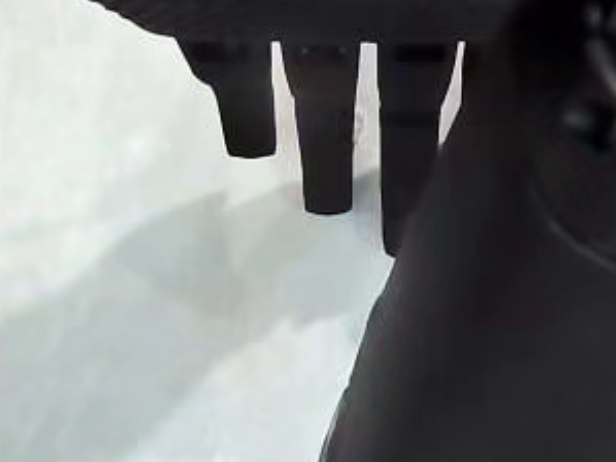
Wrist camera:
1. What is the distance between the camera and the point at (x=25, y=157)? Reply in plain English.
About 268mm from the camera.
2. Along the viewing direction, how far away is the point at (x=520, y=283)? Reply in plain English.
Maybe 60mm.
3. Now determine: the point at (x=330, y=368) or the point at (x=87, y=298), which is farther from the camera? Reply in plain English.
The point at (x=87, y=298) is deeper.
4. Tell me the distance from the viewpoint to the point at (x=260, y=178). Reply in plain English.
Somewhere near 218mm.
